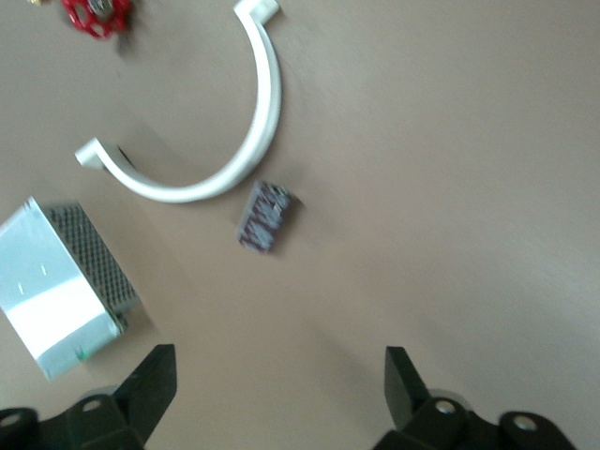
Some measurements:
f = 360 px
viewer distance to the spot at pixel column 221, row 197 (mm):
293
dark little block (x, y):
column 267, row 216
grey metal box visible:
1
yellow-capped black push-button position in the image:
not in this picture
the spot at pixel column 5, row 190 to the spot at pixel column 171, row 329 dist (mm):
210
